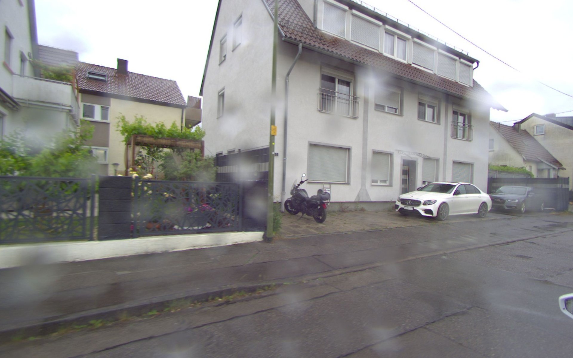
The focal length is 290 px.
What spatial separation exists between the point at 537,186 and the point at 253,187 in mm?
20052

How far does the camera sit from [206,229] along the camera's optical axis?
6259 mm

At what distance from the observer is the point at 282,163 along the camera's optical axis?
35.7 ft

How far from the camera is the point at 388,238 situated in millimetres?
7384

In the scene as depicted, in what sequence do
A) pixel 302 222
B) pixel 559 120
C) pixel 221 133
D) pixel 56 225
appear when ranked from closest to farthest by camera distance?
pixel 56 225, pixel 302 222, pixel 221 133, pixel 559 120

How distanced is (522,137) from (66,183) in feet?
124

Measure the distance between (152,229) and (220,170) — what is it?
147 inches

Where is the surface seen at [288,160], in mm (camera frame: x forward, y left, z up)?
(11187, 23, 743)

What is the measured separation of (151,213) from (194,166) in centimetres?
141

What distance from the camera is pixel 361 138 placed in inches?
516

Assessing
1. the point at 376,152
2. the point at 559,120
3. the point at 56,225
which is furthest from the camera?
the point at 559,120

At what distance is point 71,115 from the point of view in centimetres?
1285

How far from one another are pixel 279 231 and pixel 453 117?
15.2 meters

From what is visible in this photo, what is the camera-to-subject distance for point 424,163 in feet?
52.1

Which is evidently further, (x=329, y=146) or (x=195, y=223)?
(x=329, y=146)

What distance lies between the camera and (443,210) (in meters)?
11.3

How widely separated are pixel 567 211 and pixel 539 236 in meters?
11.0

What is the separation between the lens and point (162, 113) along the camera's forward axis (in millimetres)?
21598

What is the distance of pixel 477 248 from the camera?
22.7 ft

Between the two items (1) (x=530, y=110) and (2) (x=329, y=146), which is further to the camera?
(1) (x=530, y=110)

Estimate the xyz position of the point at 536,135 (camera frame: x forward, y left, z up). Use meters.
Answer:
(32.03, -27.03, 4.73)

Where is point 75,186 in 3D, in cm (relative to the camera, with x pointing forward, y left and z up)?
(497, 361, -8)

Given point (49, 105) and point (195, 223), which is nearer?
point (195, 223)
